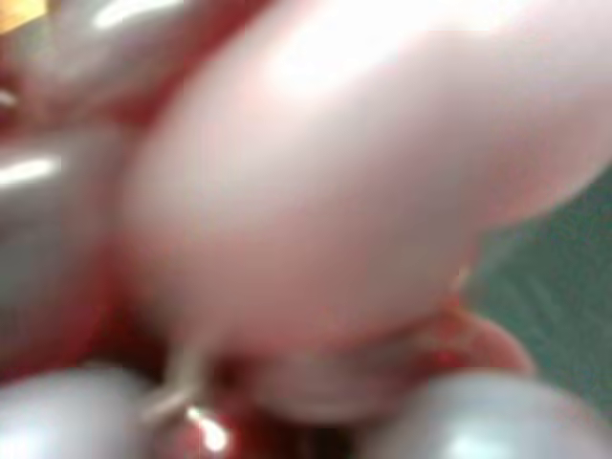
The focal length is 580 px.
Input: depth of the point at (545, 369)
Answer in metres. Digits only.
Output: 0.329
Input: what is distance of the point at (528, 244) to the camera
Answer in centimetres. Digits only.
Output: 37.3
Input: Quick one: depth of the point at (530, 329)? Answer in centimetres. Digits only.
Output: 34.3
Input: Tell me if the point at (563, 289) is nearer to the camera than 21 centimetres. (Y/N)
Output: N
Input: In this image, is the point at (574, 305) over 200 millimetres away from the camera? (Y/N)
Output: Y
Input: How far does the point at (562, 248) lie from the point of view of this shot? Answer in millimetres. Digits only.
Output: 369
